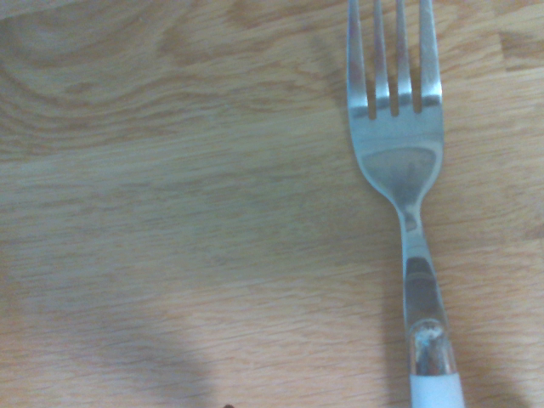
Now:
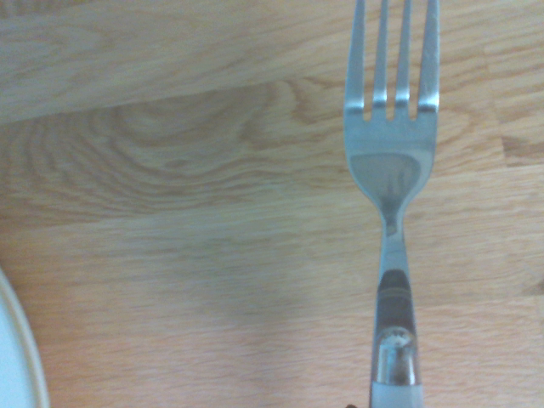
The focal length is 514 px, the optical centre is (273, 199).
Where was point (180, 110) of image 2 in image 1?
[82, 19]
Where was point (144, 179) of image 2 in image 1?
[39, 110]
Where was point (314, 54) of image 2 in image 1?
out of view
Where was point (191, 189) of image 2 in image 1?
[99, 121]
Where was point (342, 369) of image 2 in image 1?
[294, 341]
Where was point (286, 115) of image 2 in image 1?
[218, 17]
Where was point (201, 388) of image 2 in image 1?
[119, 370]
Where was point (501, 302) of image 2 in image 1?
[499, 249]
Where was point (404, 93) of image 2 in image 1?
moved
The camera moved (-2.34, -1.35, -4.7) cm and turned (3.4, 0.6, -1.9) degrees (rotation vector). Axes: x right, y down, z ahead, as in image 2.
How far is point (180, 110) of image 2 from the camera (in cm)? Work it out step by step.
Match in image 1: (82, 19)
Lens distortion: small
With the camera's turn undone = (82, 19) rotated by (-3.4, -0.6, 1.9) degrees = (85, 46)
Parallax in x = 85 - 180 = -95 px
Pixels from centre = 85 - 273 = -188 px
Depth = (focal length · move right - pixels from centre · move ahead) / parallax = (514 · (-2.34) - (-188) · (-4.7)) / (-95) = (-1202.76 - 883.6) / (-95) = -2086.36 / (-95) = 22.0 cm
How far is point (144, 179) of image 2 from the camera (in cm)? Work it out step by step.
Match in image 1: (39, 110)
Lens distortion: small
With the camera's turn undone = (39, 110) rotated by (-3.4, -0.6, 1.9) degrees = (37, 133)
Parallax in x = 37 - 144 = -107 px
Pixels from centre = 37 - 273 = -236 px
Depth = (focal length · move right - pixels from centre · move ahead) / parallax = (514 · (-2.34) - (-236) · (-4.7)) / (-107) = (-1202.76 - 1109.2) / (-107) = -2311.96 / (-107) = 21.6 cm
